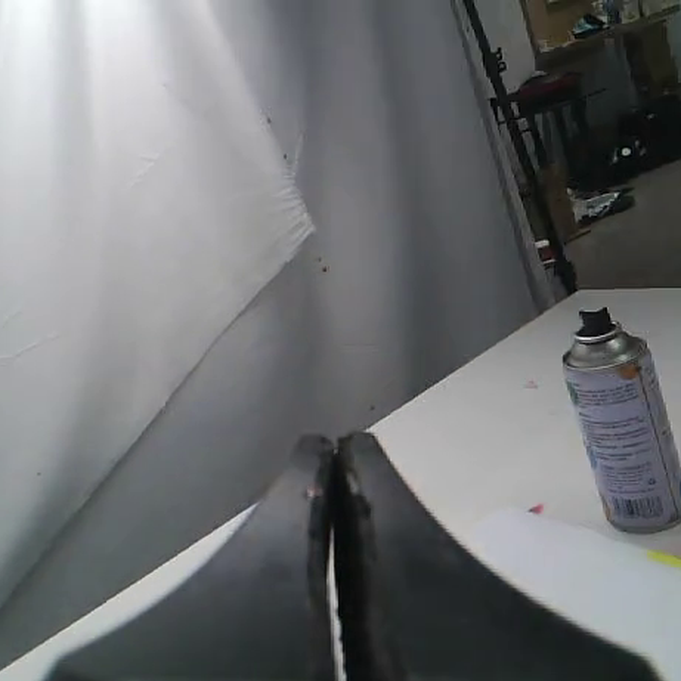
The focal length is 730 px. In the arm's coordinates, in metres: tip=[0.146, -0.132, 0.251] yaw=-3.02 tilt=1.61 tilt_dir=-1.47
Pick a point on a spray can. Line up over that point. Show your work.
Spray can: at (625, 432)
Spot straight below the gripper: below the image
Offset right in the image ~ 0.144 m
Offset up in the image ~ 0.352 m
Image right, in the arm's axes = (cos(yaw), sin(yaw)) = (cos(-3.02), sin(-3.02)) = (-0.993, -0.121)
Image up, in the arm's axes = (-sin(yaw), cos(yaw)) = (0.121, -0.993)
Move = offset right * image right + offset up * image up = 0.144 * (-0.993, -0.121) + 0.352 * (0.121, -0.993) = (-0.100, -0.367) m
Target = tip + move = (0.146, -0.132) + (-0.100, -0.367) = (0.046, -0.499) m
Length of the move = sqrt((-0.100)**2 + (-0.367)**2) = 0.380 m
Lined up to begin with (within 0.02 m)? 0.380 >= 0.02, so no
